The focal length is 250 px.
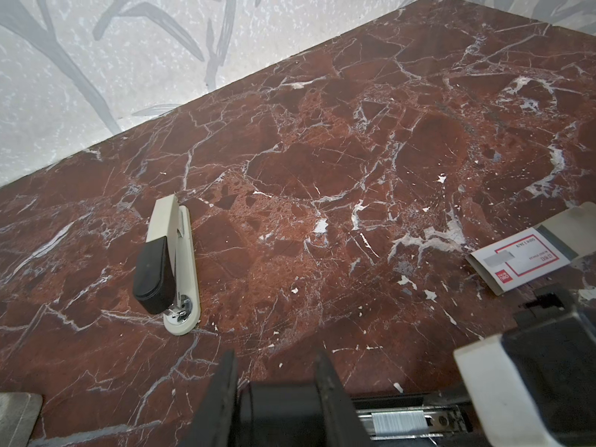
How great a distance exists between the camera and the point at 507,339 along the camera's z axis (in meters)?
0.09

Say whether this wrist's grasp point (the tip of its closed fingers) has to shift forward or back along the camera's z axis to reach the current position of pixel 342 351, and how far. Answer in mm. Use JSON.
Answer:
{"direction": "forward", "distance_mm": 132}

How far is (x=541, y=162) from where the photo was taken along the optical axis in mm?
318

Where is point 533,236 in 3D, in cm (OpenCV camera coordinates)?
(22.2, 1.2, 25.6)

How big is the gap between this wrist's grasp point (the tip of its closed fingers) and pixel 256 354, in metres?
0.15

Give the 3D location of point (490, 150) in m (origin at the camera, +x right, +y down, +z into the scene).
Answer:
(0.241, -0.086, 0.335)

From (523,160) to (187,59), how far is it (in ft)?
1.78

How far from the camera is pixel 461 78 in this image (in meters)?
0.42

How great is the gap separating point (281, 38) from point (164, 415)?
0.61 meters

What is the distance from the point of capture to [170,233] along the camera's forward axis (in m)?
0.25

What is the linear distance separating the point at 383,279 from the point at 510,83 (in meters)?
0.37

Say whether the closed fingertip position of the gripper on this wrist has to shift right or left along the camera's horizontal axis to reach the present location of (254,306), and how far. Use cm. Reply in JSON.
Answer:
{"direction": "left", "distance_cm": 3.7}

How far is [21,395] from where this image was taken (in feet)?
0.67

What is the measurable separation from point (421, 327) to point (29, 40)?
616mm

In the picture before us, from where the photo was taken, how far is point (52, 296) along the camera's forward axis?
27.6cm

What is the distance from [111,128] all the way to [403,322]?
0.57m

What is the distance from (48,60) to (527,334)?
602 millimetres

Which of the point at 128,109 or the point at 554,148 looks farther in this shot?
the point at 128,109

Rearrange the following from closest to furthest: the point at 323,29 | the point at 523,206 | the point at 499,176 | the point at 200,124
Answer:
the point at 523,206, the point at 499,176, the point at 200,124, the point at 323,29

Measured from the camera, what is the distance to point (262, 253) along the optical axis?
0.933 feet

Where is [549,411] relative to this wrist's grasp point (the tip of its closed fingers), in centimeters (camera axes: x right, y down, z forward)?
(8.0, 0.0, -1.5)

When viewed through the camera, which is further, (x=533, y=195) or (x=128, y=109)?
(x=128, y=109)

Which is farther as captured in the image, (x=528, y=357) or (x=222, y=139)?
(x=222, y=139)

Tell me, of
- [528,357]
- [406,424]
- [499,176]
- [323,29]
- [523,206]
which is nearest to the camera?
[528,357]

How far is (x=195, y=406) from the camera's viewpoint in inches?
8.28

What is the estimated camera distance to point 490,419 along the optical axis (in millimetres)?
89

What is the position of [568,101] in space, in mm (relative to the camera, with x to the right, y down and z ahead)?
(365, -155, 370)
